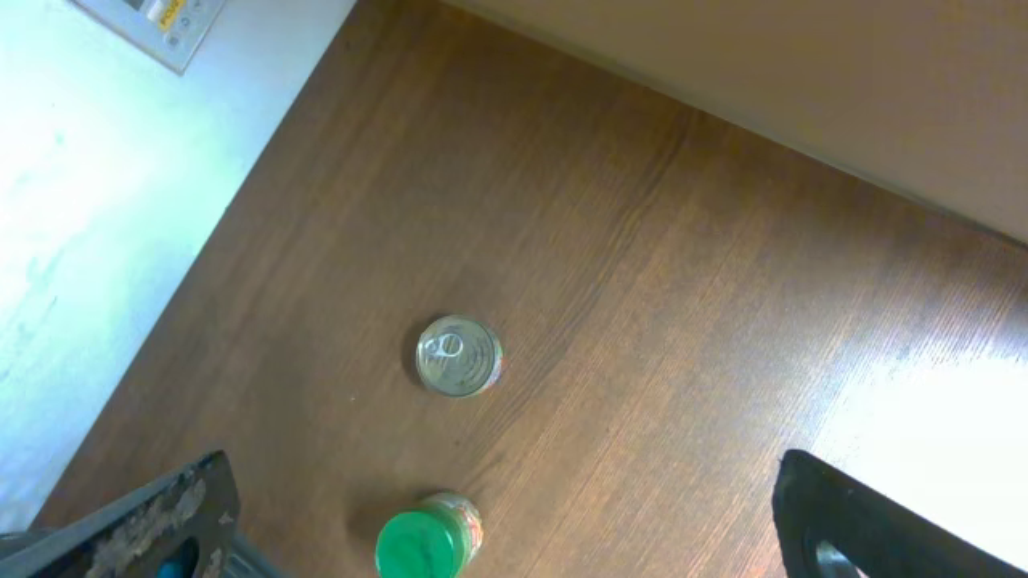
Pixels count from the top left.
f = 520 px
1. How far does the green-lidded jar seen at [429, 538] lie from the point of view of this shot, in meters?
0.40 m from the camera.
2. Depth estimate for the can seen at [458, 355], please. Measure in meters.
The depth is 0.47 m.
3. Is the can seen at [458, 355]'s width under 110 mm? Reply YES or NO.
YES
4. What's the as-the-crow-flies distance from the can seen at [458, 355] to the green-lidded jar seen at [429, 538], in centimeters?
Roughly 15 cm in a straight line.
